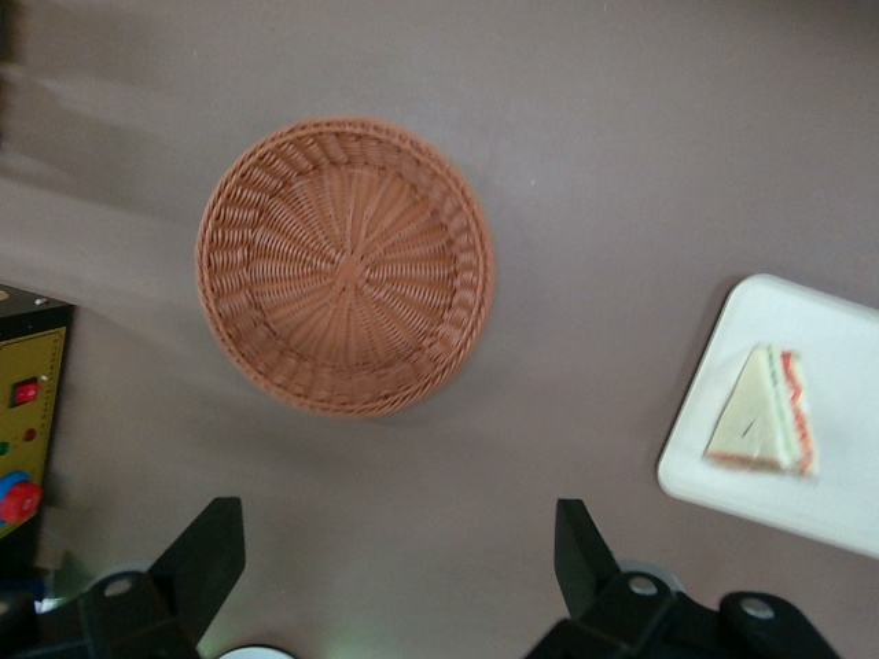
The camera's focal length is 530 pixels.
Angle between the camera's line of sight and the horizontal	80°
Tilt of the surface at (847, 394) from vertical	89°
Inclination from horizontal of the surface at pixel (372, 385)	51°
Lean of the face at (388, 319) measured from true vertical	89°
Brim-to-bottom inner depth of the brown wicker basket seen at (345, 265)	4.3 centimetres
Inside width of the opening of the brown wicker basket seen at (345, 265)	27.2 centimetres
